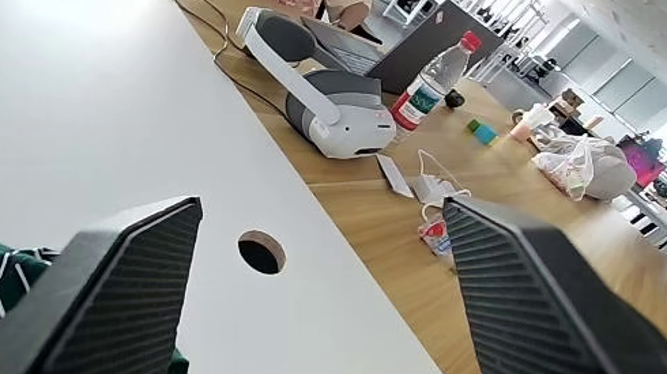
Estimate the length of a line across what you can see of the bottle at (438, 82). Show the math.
True size ~ 5.9 cm
Opposite edges: (424, 68), (448, 92)
Size in the image = sqrt((448 - 424)**2 + (92 - 68)**2) = 34 px
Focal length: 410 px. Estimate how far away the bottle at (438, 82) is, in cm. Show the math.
Distance from the camera = focal length * true size / size in the image = 410 * 5.9 / 34 = 71.1 cm
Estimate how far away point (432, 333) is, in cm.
43.3
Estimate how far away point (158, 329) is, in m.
0.083
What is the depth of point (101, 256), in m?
0.068
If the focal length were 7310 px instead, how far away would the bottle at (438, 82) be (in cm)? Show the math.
Distance from the camera = focal length * true size / size in the image = 7310 * 5.9 / 34 = 1268.5 cm
